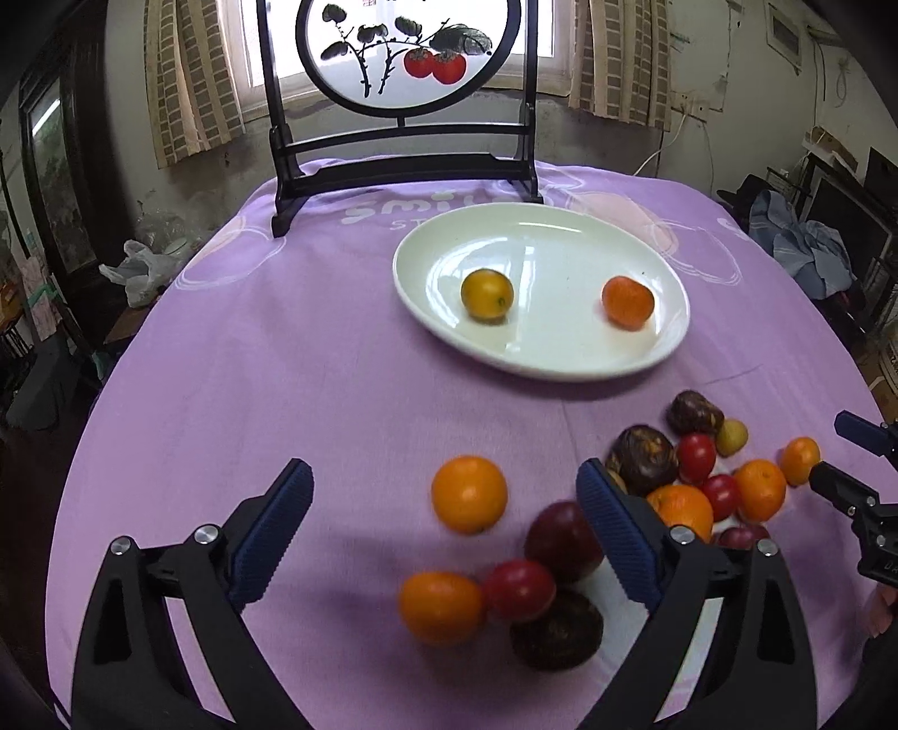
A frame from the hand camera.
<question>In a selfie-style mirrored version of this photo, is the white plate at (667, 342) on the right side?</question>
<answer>No</answer>
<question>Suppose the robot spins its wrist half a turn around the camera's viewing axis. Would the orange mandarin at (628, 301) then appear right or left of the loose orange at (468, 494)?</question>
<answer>Left</answer>
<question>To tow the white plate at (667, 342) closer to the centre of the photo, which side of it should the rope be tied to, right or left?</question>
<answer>Left</answer>
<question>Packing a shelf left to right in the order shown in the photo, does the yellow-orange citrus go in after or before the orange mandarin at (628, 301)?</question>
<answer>Before</answer>
